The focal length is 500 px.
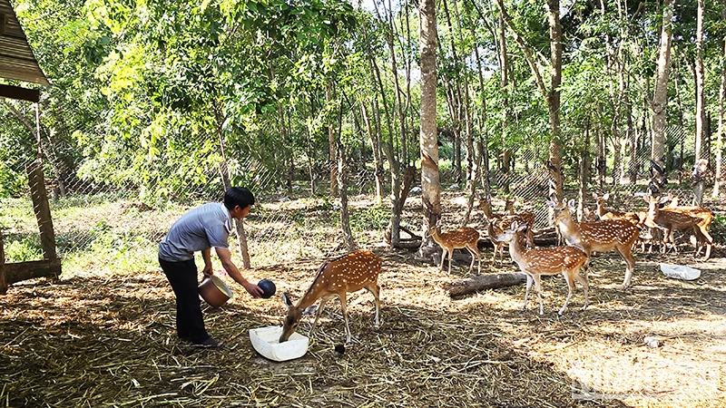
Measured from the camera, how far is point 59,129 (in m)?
16.8

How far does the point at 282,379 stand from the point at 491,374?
1.92 m

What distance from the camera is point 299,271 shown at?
8.17m

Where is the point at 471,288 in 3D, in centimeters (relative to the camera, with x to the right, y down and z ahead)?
(150, 118, 698)

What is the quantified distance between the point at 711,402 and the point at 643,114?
74.5ft

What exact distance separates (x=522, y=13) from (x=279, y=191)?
10.8 metres

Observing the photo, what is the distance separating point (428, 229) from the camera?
8.52m

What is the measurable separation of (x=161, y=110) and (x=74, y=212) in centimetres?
809

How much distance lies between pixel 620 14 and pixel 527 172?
8.62 m

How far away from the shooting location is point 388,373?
4.67m

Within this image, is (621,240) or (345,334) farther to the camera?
(621,240)

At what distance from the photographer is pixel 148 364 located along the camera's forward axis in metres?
4.74

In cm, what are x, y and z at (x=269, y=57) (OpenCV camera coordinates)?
(-143, -225, 772)

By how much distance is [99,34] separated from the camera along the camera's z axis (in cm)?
622

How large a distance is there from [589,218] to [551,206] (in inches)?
130

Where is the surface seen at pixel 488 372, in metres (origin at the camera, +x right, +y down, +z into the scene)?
(1.18, 1.58, 4.71)

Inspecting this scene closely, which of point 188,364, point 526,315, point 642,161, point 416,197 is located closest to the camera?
point 188,364

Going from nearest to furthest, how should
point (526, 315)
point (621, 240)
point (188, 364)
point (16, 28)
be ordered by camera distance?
point (16, 28) < point (188, 364) < point (526, 315) < point (621, 240)

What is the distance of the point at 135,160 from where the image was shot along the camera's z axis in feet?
25.9

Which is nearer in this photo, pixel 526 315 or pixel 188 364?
pixel 188 364

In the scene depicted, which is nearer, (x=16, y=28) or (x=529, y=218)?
(x=16, y=28)

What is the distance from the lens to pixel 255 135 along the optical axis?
13539mm

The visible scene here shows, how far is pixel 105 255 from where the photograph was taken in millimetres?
8695
